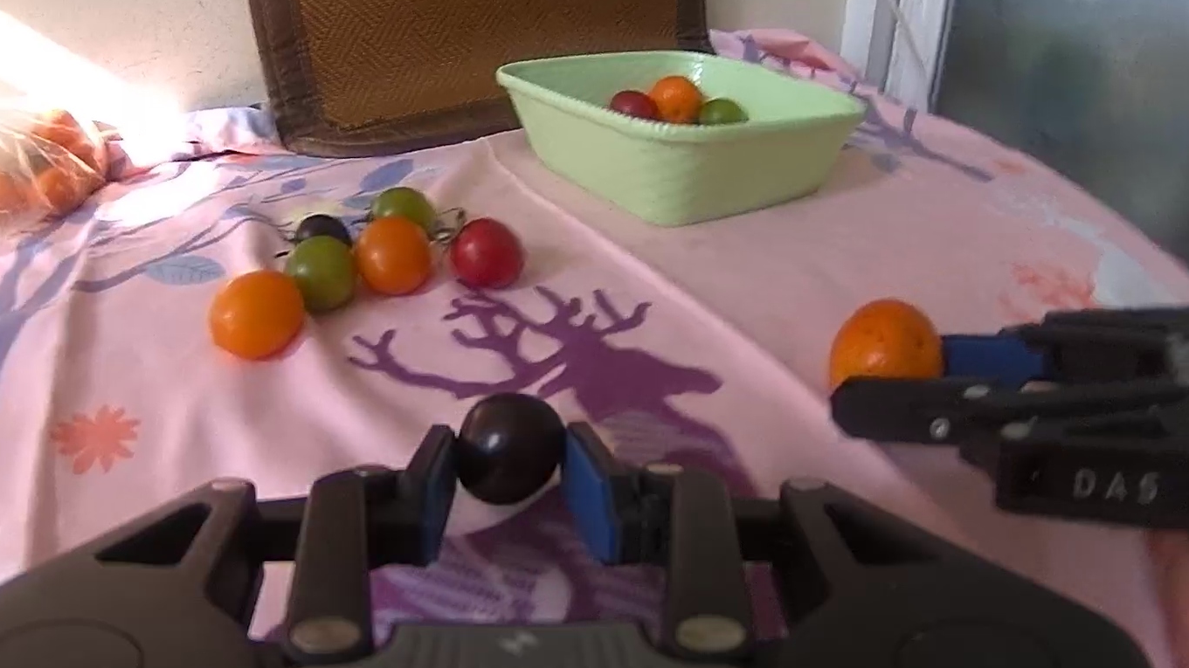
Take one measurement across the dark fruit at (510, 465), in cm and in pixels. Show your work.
Physical size ≈ 2.6 cm
Opposite edges: (510, 393), (510, 505)
Size in the image = 505 - 393 = 112 px
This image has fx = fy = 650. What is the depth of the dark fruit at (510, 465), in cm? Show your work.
Depth = focal length * physical size / size in the image = 650 * 2.6 / 112 = 15.1 cm
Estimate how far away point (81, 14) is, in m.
0.360
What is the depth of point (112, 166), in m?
0.400
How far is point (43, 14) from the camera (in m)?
0.345
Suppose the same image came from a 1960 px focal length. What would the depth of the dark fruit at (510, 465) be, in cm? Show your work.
Depth = focal length * physical size / size in the image = 1960 * 2.6 / 112 = 45.5 cm
